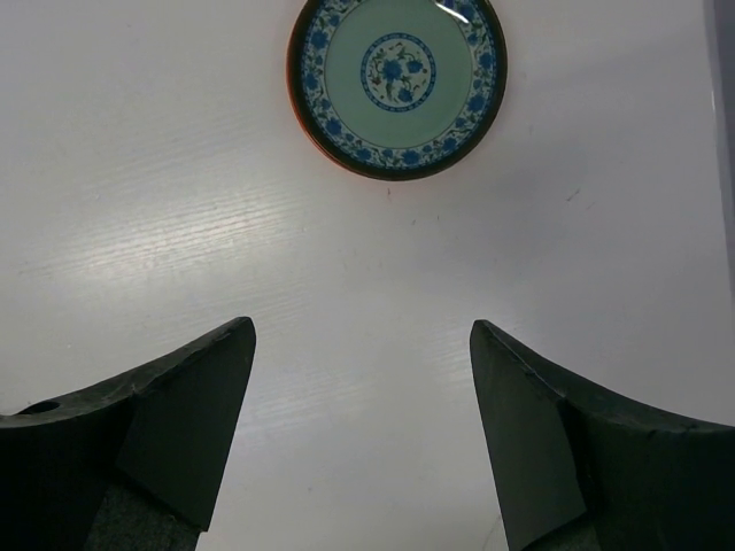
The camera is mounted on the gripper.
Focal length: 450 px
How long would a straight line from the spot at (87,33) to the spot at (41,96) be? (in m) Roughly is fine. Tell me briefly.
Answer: roughly 0.06 m
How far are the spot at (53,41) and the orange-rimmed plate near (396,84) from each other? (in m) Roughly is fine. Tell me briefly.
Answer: ~0.25 m
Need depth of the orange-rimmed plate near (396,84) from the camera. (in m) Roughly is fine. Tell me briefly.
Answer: Looks like 0.32 m.
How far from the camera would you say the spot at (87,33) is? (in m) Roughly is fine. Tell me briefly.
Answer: Depth: 0.32 m.
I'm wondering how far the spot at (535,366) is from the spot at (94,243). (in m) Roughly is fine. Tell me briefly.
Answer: About 0.36 m apart.
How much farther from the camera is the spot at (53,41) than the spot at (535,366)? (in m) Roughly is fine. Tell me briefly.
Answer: By about 0.22 m.
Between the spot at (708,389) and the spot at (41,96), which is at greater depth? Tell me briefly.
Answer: That would be the spot at (708,389).
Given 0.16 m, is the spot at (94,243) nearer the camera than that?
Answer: No
